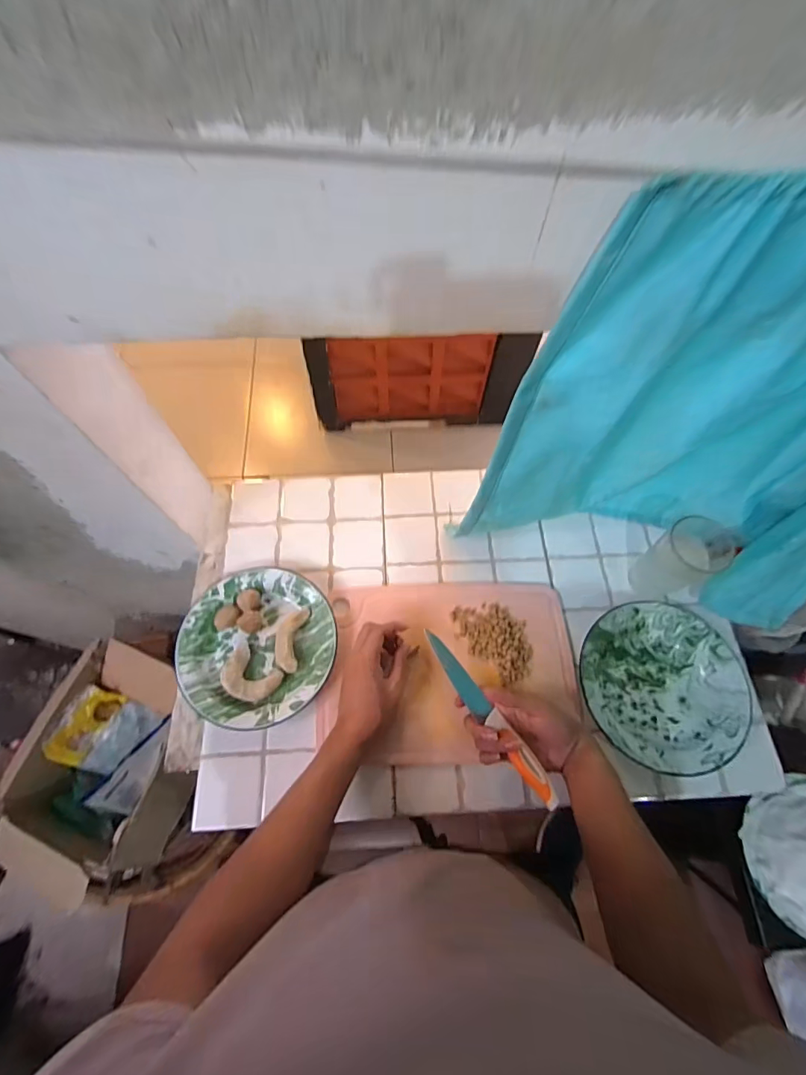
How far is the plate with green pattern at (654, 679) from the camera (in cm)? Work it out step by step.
Edges: (665, 601), (665, 775)
Actual size parallel to the image plane ≈ 23.4 cm
Size in the image = 775 - 601 = 174 px
Focal length ≈ 460 px
Depth = focal length × actual size / size in the image = 460 × 23.4 / 174 = 61.9 cm
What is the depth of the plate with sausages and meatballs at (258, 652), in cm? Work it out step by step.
Edges: (175, 648), (337, 648)
Actual size parallel to the image plane ≈ 22.5 cm
Size in the image = 337 - 175 = 162 px
Depth = focal length × actual size / size in the image = 460 × 22.5 / 162 = 63.9 cm
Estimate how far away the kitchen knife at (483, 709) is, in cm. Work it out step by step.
Edges: (426, 638), (558, 805)
Actual size parallel to the image plane ≈ 26.4 cm
Size in the image = √((558 - 426)² + (805 - 638)²) = 213 px
Depth = focal length × actual size / size in the image = 460 × 26.4 / 213 = 57.0 cm
